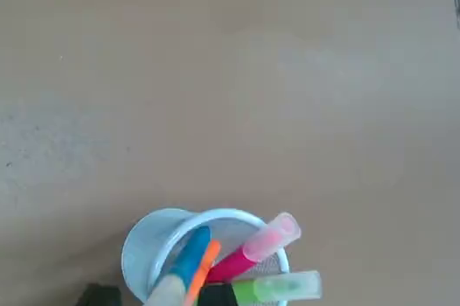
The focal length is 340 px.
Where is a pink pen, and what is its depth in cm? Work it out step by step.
Pixel: (282, 232)
Edges: (245, 242), (258, 261)
Span in pixels = √((258 - 245)² + (261 - 242)²) = 23 px
Real span ≈ 1.4 cm
Distance = focal length · real span / span in pixels = 340 · 1.4 / 23 = 20.7 cm
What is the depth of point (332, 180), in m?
0.34
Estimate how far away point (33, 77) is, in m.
0.24
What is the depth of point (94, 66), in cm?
25.9
